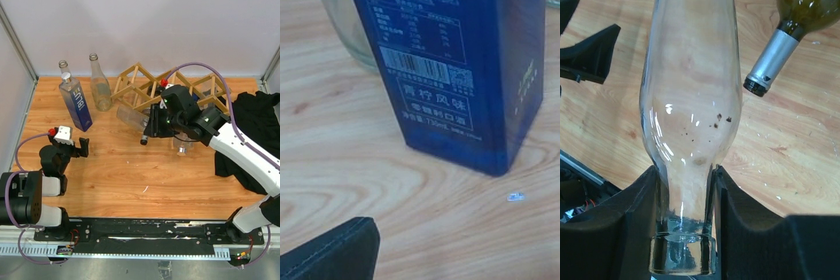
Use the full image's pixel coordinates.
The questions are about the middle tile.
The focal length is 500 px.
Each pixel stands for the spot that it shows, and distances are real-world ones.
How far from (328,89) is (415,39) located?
0.408ft

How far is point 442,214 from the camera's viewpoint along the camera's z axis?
24.4 cm

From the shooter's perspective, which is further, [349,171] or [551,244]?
[349,171]

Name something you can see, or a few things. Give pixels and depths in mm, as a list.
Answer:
- tall blue box-shaped bottle (454,19): 177 mm

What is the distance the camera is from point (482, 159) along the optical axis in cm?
24.2

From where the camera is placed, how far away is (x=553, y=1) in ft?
1.02

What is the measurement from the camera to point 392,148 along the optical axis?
10.80 inches

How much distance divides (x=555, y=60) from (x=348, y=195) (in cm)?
14.2

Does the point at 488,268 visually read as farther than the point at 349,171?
No

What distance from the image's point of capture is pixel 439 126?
0.773 feet

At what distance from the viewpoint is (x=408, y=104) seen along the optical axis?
0.23 meters

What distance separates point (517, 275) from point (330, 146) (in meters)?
0.12

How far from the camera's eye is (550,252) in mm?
221

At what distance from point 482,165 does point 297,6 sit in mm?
186

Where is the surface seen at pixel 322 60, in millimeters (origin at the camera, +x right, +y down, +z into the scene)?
(-57, -48, 323)

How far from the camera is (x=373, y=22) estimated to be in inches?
7.83

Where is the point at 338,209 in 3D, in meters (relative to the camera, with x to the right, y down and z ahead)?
(-0.039, 0.035, 0.258)

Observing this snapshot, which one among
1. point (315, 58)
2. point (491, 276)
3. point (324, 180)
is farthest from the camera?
point (315, 58)
